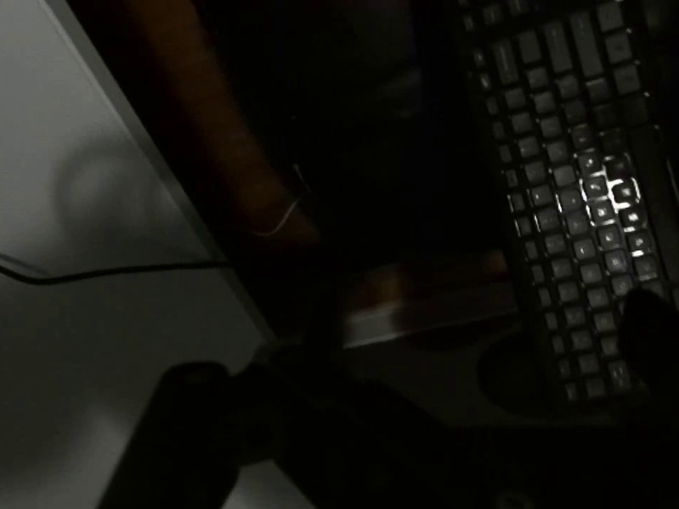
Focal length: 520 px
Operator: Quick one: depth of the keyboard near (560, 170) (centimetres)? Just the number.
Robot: 37.4
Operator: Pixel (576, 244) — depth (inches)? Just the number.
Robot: 14.4
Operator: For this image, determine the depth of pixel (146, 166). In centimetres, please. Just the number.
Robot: 27.6
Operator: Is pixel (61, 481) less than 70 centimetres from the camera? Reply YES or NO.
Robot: YES
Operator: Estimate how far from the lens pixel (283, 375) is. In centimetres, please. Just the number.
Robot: 11.1
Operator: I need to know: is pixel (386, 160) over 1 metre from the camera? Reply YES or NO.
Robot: NO
